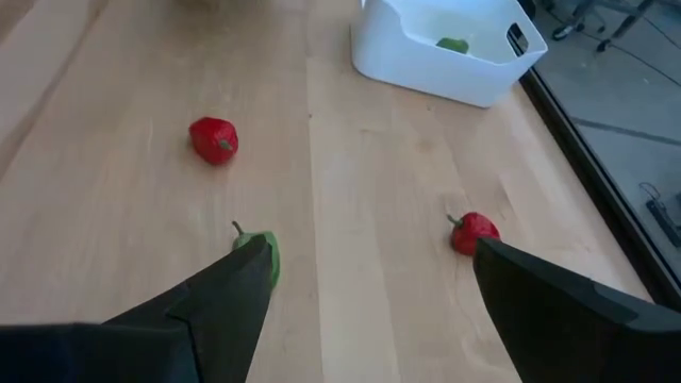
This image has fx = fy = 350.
Point (51, 196) is at a depth of 20 centimetres.
The camera sees point (601, 184) at a depth of 35 centimetres.
The Euclidean distance from point (289, 254) to point (201, 315) measures 16 centimetres.
Of point (500, 21) and point (559, 362), the one with the larger depth is point (500, 21).
